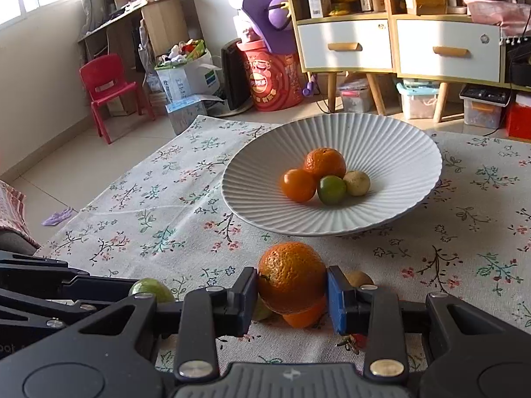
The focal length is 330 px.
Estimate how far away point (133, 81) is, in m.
1.836
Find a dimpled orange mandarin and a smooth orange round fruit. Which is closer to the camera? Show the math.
Dimpled orange mandarin: at (292, 278), depth ≈ 13.6 cm
Smooth orange round fruit: at (298, 184), depth ≈ 29.8 cm
Depths: 13.6 < 29.8
Closer to the camera: dimpled orange mandarin
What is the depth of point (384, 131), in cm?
34.3
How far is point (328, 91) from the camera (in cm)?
127.0
